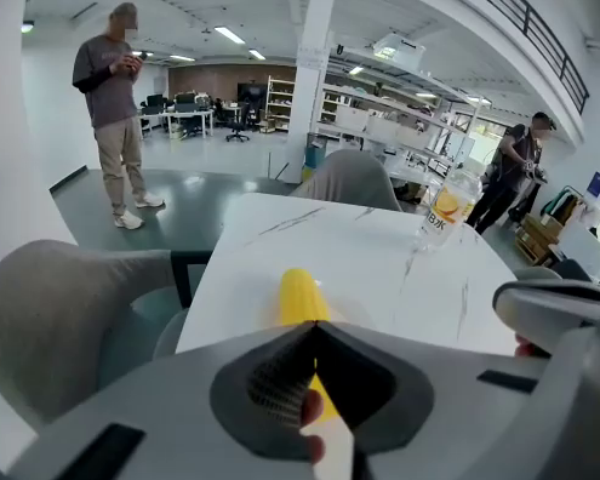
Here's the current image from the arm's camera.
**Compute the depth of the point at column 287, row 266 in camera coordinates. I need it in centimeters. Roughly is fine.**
26

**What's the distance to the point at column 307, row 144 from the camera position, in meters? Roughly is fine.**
1.72

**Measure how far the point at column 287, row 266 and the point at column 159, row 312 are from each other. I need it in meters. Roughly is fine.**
1.01

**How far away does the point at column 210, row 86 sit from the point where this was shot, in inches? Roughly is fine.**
165

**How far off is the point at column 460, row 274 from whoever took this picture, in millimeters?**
289

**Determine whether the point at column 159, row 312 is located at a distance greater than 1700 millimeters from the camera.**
nope

